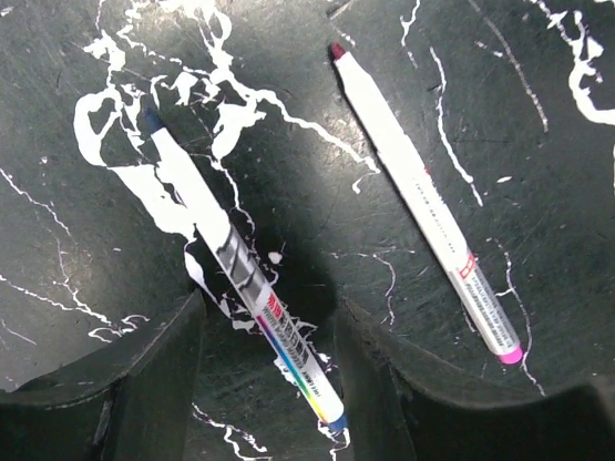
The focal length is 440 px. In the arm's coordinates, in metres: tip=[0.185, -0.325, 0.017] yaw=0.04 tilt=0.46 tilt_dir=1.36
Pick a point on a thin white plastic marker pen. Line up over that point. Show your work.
Thin white plastic marker pen: pixel (398, 154)
Spot straight below the gripper: (266, 301)
Gap right in the image ~ 0.039 m
Gap up in the image ~ 0.051 m
Image right, in the arm's axes = (cos(yaw), sin(yaw)) = (cos(0.04), sin(0.04)) = (0.999, 0.040)
Image up, in the arm's axes = (-sin(yaw), cos(yaw)) = (-0.040, 0.999)
Move = gap right * image right + gap up * image up = 0.039 * (0.999, 0.040) + 0.051 * (-0.040, 0.999) = (0.037, 0.053) m
Target = tip + move = (0.185, -0.325) + (0.037, 0.053) = (0.222, -0.272) m
Length of the move = sqrt(0.037**2 + 0.053**2) = 0.065 m
Already lined up (within 0.02 m)? 0.065 >= 0.02, so no
